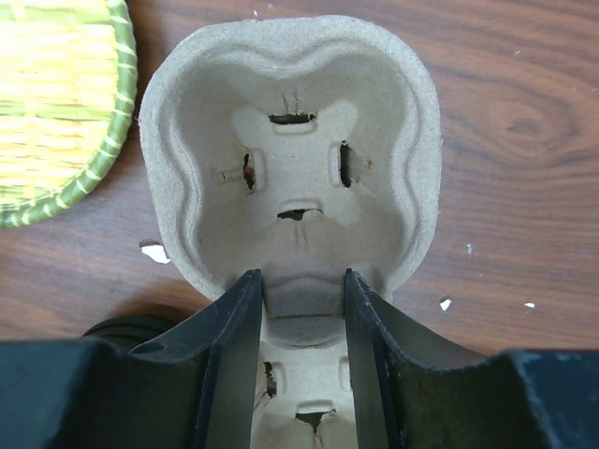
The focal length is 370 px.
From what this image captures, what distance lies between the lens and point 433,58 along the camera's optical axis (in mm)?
201

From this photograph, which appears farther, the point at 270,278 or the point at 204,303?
the point at 204,303

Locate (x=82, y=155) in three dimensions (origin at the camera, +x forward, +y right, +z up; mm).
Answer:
(193, -119, 40)

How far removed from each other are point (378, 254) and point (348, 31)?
0.081 meters

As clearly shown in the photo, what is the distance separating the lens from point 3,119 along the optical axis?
194 mm

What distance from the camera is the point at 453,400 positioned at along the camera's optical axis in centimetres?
4.9

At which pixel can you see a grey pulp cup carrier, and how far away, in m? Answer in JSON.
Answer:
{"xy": [290, 140], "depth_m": 0.162}

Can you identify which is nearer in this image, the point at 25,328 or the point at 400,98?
the point at 400,98

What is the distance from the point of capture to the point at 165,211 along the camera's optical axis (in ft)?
0.438

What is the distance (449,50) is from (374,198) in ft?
0.364

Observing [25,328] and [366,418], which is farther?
[25,328]

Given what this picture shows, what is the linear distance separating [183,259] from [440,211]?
6.09 inches

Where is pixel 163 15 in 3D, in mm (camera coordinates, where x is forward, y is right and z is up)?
(193, -76, 114)

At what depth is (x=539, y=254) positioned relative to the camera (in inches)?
9.14

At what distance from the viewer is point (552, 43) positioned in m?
0.200

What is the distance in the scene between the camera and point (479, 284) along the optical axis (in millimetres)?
237

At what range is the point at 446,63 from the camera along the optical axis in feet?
0.662

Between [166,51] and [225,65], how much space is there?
3.66 inches
